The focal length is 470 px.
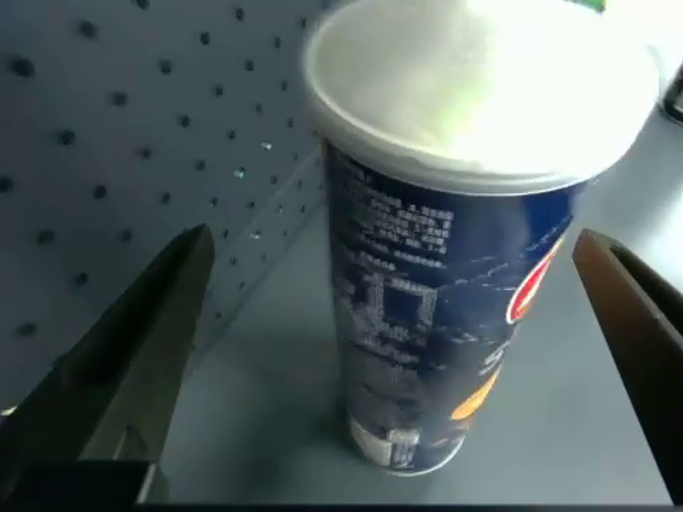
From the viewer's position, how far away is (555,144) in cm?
7.8

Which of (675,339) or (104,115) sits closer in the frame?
(675,339)

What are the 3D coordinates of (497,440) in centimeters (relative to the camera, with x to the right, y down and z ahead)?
(8.1, 9.7, 23.9)

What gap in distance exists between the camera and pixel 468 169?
0.079 metres

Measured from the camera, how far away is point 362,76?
0.084 metres

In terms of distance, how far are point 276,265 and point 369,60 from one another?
245 mm

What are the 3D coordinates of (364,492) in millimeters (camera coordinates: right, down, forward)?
(12, 117, 227)

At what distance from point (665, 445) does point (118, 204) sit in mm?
198

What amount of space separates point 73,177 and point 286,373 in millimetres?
151

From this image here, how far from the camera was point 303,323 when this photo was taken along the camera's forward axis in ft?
0.954

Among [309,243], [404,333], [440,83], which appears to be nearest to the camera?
[440,83]

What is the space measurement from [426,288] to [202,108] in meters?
0.163

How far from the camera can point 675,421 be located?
84 millimetres

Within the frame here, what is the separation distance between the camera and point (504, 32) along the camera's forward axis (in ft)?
0.276

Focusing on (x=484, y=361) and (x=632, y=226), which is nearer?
(x=484, y=361)

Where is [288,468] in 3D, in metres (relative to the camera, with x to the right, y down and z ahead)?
(-0.027, 0.109, 0.237)

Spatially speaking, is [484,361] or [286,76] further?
[286,76]

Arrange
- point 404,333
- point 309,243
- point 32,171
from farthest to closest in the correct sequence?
point 309,243
point 32,171
point 404,333

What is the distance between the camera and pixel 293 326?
0.950 feet

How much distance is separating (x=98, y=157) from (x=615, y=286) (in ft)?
0.586

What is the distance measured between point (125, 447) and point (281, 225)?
24.4cm

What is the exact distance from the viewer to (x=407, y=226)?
94mm

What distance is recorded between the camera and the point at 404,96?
82 mm
